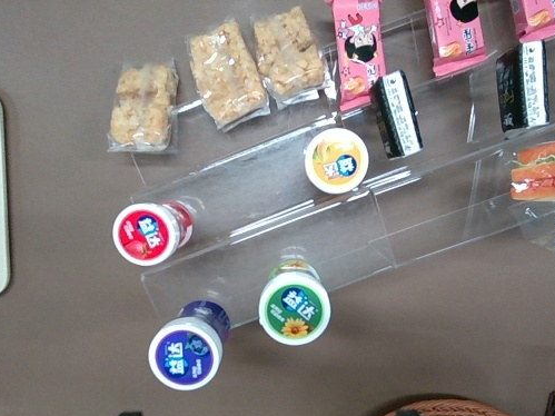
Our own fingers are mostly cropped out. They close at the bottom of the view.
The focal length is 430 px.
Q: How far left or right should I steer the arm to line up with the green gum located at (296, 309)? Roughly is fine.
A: 6mm right
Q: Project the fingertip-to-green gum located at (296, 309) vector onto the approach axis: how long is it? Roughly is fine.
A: 170mm
